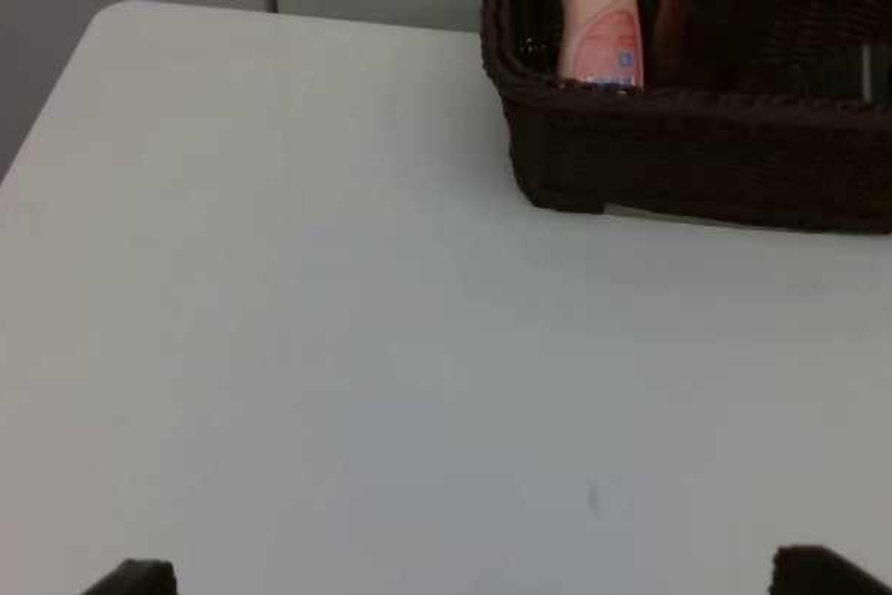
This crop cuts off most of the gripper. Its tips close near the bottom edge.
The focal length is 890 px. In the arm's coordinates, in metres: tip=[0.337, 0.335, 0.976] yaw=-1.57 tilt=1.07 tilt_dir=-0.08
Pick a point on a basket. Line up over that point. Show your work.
Basket: pixel (764, 162)
Going straight down, the gripper lands: below the image
Error right in the image ≈ 0.198 m
Error up in the image ≈ 0.337 m
Image right, in the arm's axes = (cos(yaw), sin(yaw)) = (cos(-1.57), sin(-1.57)) = (0.001, -1.000)
Image up, in the arm's axes = (-sin(yaw), cos(yaw)) = (1.000, 0.001)
Move = error right × image right + error up × image up = 0.198 × (0.001, -1.000) + 0.337 × (1.000, 0.001) = (0.337, -0.198) m
Goal = tip + move = (0.337, 0.335) + (0.337, -0.198) = (0.674, 0.137) m
Distance to move = √(0.337² + (-0.198)²) = 0.391 m
Lined up before moving (within 0.02 m)? 0.391 ≥ 0.02, so no
